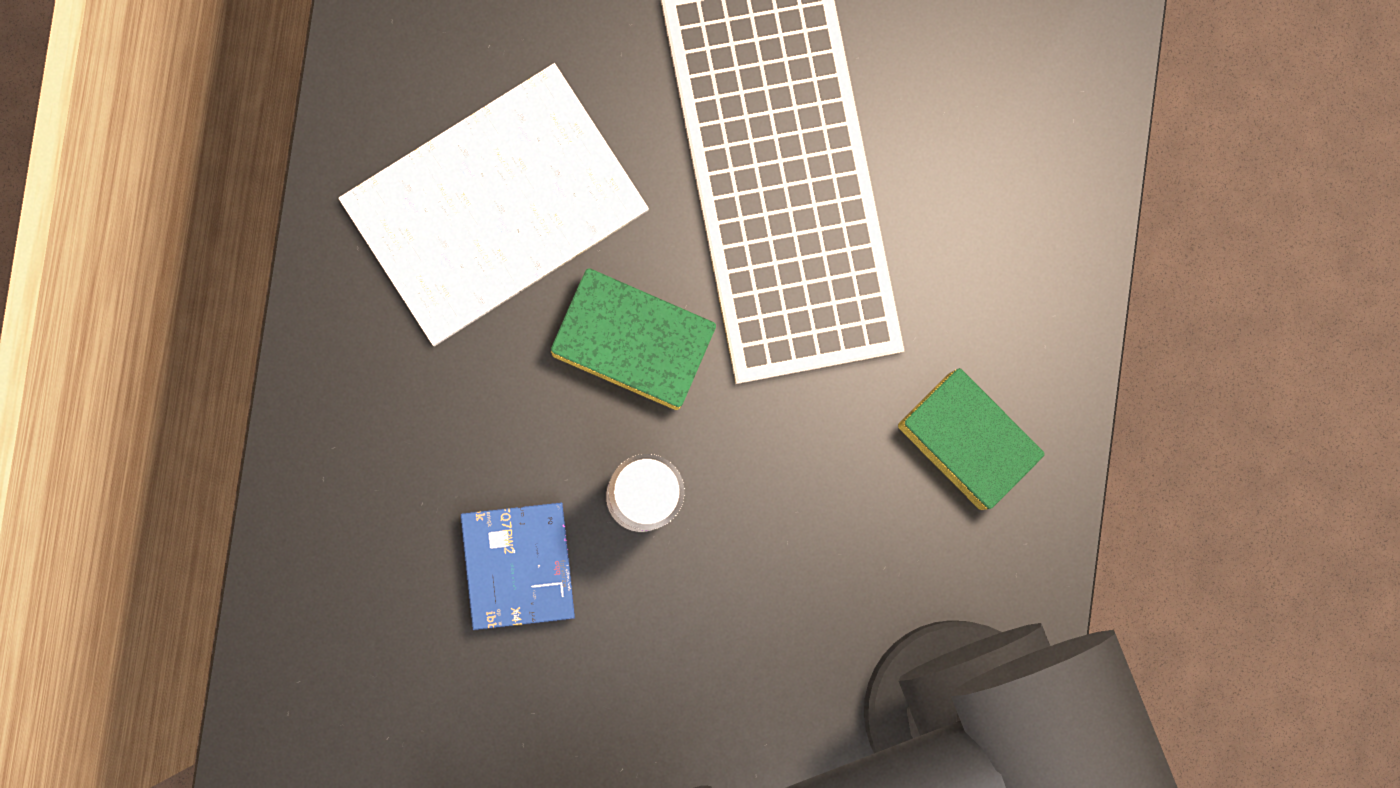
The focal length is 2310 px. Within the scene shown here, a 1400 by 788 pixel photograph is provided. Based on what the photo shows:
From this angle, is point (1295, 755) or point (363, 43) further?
point (1295, 755)

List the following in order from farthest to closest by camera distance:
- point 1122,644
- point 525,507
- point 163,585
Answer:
point 1122,644 > point 163,585 > point 525,507

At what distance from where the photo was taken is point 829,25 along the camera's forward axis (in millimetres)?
1769

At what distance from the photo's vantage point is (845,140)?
176.0 cm

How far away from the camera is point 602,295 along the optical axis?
172.0 centimetres

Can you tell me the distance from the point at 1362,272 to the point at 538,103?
1.245 meters

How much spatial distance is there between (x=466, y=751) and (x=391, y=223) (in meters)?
0.400

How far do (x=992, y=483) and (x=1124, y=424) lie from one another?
0.921 metres

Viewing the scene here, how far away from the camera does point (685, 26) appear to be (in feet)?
5.783

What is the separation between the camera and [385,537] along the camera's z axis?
5.698 ft

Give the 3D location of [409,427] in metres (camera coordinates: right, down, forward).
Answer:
(-0.219, 0.025, 1.744)

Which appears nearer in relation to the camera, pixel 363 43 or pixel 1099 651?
pixel 1099 651

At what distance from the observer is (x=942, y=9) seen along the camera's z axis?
70.42 inches

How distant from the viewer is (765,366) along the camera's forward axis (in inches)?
68.79

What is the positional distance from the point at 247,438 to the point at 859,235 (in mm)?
486

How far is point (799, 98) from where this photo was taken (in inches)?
69.31

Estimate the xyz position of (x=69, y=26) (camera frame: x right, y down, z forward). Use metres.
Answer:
(-0.426, -0.248, 1.561)
